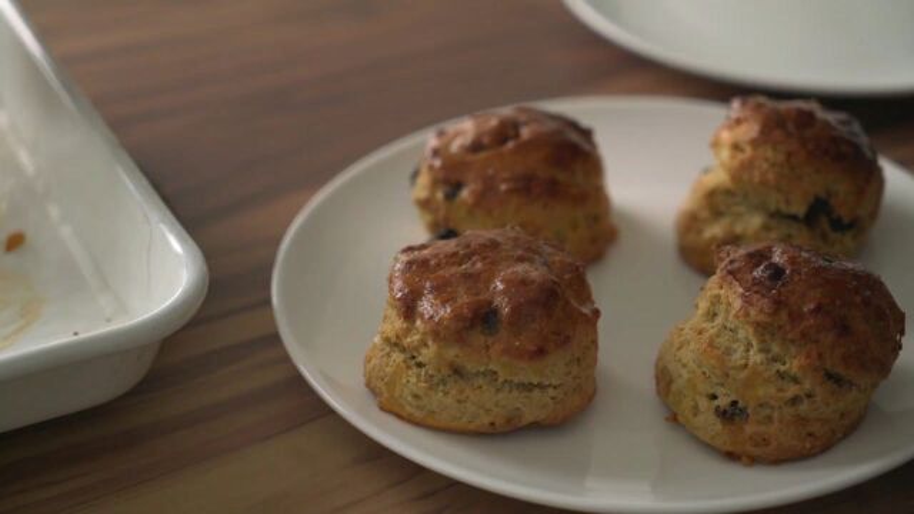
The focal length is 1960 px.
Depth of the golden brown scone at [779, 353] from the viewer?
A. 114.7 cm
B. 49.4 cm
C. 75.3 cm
B.
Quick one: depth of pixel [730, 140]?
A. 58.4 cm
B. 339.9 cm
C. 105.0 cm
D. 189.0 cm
A.
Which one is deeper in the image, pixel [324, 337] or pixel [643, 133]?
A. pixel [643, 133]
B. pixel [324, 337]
A.
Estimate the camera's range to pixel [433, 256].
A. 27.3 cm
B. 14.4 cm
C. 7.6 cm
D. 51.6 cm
D.
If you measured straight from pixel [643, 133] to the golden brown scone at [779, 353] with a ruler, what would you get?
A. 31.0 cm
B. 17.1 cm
B.
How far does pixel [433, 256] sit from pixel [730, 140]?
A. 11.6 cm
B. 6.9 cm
A.
